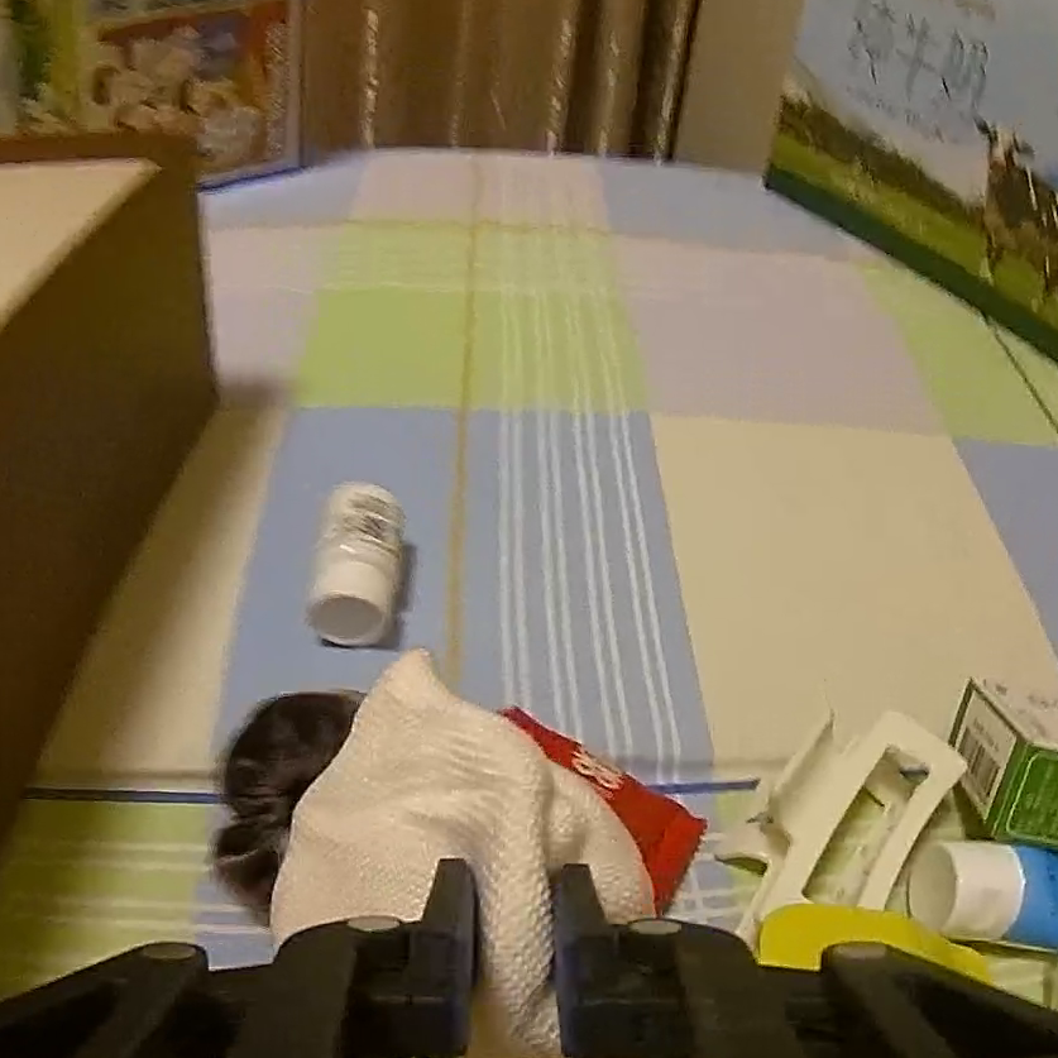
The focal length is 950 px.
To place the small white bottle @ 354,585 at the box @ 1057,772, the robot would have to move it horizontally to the right in the image.
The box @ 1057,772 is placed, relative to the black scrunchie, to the right in this shot.
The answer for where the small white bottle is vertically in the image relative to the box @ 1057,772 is up.
